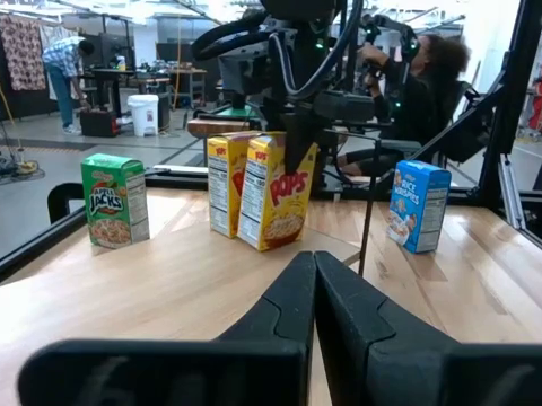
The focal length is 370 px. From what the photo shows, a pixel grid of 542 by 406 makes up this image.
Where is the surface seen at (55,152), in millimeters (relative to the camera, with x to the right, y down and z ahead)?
(-2568, -600, 4429)

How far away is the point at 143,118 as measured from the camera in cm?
506.0

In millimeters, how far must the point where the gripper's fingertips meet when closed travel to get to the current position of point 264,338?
53

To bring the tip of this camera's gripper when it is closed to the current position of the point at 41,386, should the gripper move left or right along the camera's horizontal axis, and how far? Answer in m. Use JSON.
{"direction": "left", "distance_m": 0.037}

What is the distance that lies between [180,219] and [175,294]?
30.1cm

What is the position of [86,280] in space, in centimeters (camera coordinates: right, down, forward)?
(-18.3, 7.7, 36.6)

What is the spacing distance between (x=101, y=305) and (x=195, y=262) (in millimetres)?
107

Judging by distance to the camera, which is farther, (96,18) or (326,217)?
(96,18)

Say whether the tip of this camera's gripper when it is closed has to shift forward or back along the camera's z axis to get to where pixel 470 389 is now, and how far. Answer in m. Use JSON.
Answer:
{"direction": "back", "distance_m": 0.074}

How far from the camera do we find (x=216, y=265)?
40.2 centimetres

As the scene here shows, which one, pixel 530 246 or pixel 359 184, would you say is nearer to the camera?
pixel 530 246

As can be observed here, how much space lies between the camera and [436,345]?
0.054 meters

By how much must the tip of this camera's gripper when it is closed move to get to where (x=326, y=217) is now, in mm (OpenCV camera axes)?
(89, 6, 558)

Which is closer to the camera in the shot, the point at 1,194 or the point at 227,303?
the point at 227,303

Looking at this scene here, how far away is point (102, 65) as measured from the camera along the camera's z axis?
474.1 cm

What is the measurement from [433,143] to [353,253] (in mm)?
418

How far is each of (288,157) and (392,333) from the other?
354mm

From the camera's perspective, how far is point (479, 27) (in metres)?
4.018

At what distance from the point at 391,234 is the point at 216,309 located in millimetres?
357

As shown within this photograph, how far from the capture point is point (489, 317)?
0.400m

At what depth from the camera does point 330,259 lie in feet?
0.318

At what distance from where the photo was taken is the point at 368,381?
5.9 centimetres

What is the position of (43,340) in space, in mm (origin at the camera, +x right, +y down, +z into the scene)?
(-175, 106, 284)

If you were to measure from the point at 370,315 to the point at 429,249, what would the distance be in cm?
52.4

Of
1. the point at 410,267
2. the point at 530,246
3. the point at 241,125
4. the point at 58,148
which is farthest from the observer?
the point at 58,148

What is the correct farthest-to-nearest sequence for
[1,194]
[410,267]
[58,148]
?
[58,148] > [1,194] > [410,267]

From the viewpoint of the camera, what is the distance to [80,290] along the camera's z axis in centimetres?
34.9
